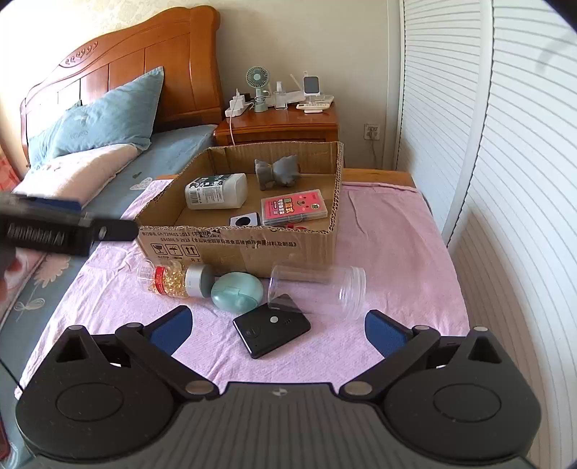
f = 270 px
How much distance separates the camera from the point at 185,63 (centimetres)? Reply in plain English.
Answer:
The z-distance from the camera to the point at 185,63 is 92.4 centimetres.
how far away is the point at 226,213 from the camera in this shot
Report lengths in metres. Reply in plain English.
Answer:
The point at 226,213 is at a depth of 0.392 metres.
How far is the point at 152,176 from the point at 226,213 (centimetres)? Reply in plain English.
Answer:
The point at 152,176 and the point at 226,213 sit about 53.7 centimetres from each other.
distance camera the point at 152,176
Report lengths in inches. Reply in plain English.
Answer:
Relative to the camera, the point at 152,176 sits at a depth of 30.5 inches.
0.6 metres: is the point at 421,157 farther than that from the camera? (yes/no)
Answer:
yes
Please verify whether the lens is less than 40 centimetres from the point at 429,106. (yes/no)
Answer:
no
